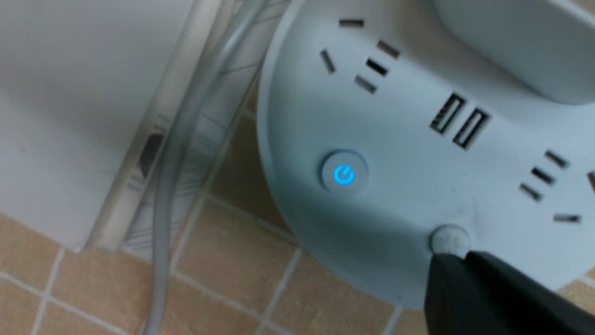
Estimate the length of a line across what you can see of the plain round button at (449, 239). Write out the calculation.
Physical size ≈ 1.4 cm
Edges: (430, 237), (471, 243)
Size in pixels = √((471 - 430)² + (243 - 237)²) = 41 px
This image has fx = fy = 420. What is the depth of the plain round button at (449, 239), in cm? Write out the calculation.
Depth = focal length × physical size / size in pixels = 420 × 1.4 / 41 = 14.3 cm
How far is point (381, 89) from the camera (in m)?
0.14
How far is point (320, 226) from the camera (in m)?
0.15
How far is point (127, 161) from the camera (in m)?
0.15
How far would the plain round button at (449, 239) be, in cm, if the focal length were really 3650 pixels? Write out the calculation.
Depth = focal length × physical size / size in pixels = 3650 × 1.4 / 41 = 124.6 cm
